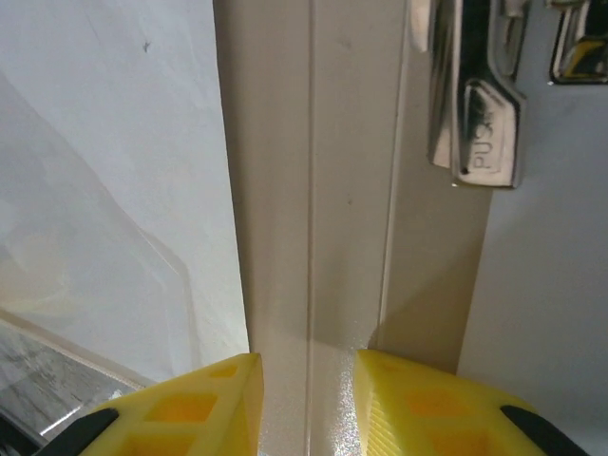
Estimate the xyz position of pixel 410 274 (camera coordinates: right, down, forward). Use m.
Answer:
(0.023, 0.010, 0.080)

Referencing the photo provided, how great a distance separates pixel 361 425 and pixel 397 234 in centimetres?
4.5

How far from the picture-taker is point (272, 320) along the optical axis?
0.350 feet

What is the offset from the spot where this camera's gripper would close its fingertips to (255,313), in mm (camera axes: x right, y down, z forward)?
(-16, -11, 16)

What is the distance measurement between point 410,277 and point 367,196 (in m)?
0.020

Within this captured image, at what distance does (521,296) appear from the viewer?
0.070 m

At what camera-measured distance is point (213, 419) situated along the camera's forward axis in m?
0.061

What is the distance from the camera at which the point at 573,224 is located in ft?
0.201

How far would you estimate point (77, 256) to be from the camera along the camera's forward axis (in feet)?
0.507

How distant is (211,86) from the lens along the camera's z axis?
0.294ft

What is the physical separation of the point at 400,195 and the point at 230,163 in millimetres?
44

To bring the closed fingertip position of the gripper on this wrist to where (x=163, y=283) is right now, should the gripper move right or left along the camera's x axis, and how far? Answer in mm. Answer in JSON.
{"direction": "left", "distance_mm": 50}

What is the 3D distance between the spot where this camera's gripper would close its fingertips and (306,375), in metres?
0.016

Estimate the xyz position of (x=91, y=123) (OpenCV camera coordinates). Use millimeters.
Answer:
(-69, -34, 119)

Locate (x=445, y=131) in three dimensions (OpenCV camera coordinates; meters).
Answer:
(0.024, -0.017, 0.063)

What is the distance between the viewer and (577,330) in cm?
6.6

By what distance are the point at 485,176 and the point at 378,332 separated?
0.045 m

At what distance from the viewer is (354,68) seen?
2.79 inches

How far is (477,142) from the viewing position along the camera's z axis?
0.197ft

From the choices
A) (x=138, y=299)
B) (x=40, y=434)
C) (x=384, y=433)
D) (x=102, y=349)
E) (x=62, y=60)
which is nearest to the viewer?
(x=384, y=433)

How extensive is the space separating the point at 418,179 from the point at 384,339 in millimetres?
40

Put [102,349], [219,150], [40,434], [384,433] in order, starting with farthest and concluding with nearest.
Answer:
[40,434] > [102,349] > [219,150] > [384,433]

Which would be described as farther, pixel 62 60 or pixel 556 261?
pixel 62 60

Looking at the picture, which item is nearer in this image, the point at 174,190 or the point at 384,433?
the point at 384,433

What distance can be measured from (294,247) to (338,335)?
26mm

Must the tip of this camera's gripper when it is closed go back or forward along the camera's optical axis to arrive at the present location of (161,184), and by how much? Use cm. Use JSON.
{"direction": "forward", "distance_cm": 1.8}

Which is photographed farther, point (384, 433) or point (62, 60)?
point (62, 60)
